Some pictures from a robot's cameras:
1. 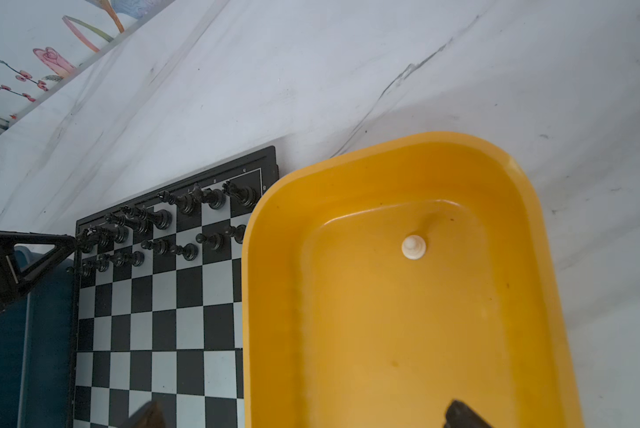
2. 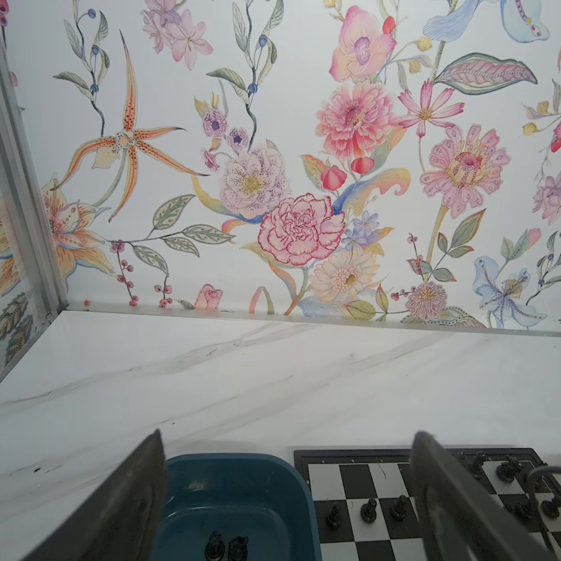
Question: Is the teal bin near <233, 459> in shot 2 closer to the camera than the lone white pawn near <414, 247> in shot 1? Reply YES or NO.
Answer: NO

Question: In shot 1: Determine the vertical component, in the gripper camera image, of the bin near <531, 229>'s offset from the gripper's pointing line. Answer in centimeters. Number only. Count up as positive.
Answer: 3.8

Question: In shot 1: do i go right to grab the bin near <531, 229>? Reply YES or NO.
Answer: YES

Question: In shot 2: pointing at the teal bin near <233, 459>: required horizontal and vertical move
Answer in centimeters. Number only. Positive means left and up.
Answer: (5.2, -20.4)

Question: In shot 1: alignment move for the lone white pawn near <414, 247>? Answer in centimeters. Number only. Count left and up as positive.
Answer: (-7.6, 0.2)

